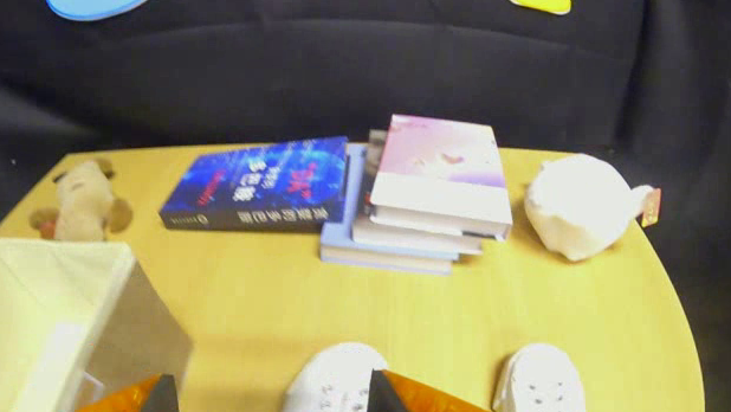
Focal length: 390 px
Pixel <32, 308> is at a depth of 0.30 m.
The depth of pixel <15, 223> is 0.55 m.
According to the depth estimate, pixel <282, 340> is 0.38 m from the camera.
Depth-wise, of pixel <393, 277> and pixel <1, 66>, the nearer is pixel <393, 277>.
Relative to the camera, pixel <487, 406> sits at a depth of 0.32 m.
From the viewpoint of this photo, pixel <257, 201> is 0.49 m away.
